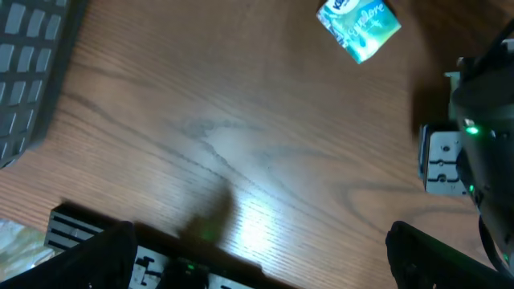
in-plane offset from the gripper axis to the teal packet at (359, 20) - 10.5 cm right; 7.0 cm up
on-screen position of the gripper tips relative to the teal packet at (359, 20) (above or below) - below
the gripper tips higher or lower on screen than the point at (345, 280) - higher
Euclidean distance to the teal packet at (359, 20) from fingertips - 26.0 cm
